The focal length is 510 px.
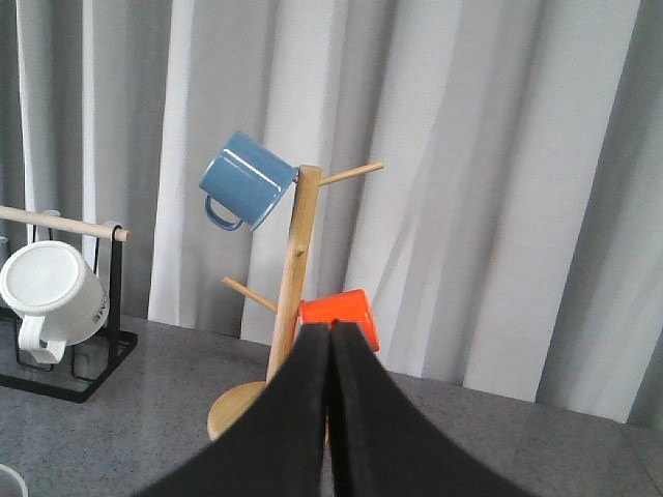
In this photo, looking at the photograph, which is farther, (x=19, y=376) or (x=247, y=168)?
(x=19, y=376)

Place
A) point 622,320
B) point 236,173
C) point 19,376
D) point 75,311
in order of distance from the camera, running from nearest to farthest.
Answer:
point 236,173 → point 75,311 → point 19,376 → point 622,320

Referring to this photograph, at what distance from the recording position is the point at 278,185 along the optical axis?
445mm

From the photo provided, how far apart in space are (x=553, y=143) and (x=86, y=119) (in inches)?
22.29

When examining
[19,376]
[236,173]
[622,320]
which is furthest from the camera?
[622,320]

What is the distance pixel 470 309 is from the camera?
67.6 centimetres

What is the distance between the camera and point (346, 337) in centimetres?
10.3

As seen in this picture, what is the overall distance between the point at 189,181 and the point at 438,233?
32.3 cm

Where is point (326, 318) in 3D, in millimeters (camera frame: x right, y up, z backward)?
(-1, -81, -501)

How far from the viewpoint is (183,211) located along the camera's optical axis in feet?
2.181

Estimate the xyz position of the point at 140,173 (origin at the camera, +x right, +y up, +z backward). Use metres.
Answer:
(-0.258, 0.087, -0.704)

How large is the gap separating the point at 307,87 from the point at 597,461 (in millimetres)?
547

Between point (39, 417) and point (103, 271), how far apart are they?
0.556 feet

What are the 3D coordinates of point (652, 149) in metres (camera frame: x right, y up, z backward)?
(0.364, 0.097, -0.577)

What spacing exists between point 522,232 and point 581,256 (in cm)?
8.6

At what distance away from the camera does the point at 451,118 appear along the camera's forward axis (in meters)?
0.588

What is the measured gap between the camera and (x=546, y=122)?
57.6cm

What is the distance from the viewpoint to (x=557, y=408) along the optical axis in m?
0.678

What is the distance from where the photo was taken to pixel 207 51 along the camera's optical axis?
604 millimetres

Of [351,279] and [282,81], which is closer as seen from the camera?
[282,81]

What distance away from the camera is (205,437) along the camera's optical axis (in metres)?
0.528

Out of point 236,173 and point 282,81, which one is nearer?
point 236,173

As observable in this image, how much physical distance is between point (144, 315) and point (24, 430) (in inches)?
10.15
